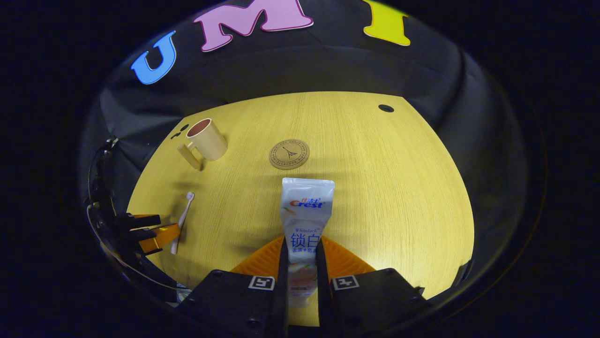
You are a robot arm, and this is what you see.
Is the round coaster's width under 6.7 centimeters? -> No
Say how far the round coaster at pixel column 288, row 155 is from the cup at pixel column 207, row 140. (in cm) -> I'd say 19.8 centimeters.
